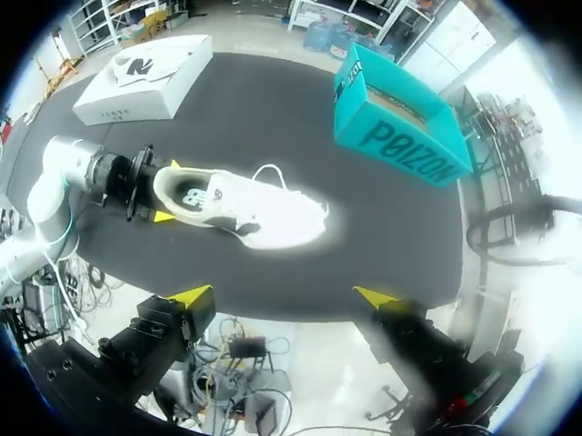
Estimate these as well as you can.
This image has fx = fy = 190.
camera-to-point at 294,173 minus camera-to-sneaker at 241,211?
A. 0.082 m
B. 0.119 m
C. 0.174 m
D. 0.253 m
B.

Let me know the depth of the point at 148,260.
A. 0.300 m
B. 0.180 m
C. 0.108 m
A.

Need depth of the point at 341,197 from the camera.
A. 0.396 m
B. 0.203 m
C. 1.503 m
D. 0.772 m
A.

the point at 180,110 or the point at 318,337 nearer to camera
A. the point at 180,110
B. the point at 318,337
A.

depth from camera for the point at 283,222
A. 0.627 m
B. 0.297 m
C. 2.797 m
D. 1.324 m
B.

What distance is the point at 309,228 from the camera at?
A. 0.677 m
B. 0.313 m
B.

Give me the direct distance from the point at 294,173 to the sneaker at 241,211.
A. 0.062 m
B. 0.165 m
C. 0.101 m
D. 0.270 m
B.

